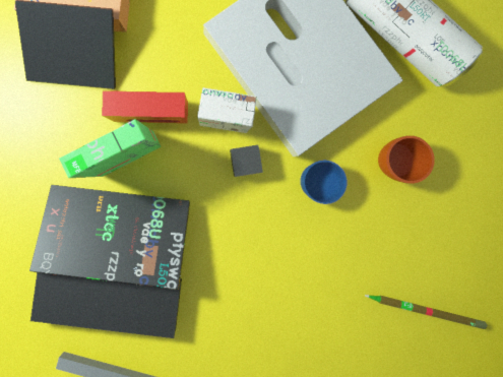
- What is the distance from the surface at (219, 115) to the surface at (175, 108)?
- 4.6 cm
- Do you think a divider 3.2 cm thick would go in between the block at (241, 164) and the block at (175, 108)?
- Yes
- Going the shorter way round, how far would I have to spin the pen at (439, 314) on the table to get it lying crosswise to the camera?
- 14 degrees
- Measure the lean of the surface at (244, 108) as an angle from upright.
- 90 degrees
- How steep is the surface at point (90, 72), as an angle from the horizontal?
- 34 degrees
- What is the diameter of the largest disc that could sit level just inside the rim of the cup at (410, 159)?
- 4.1 cm
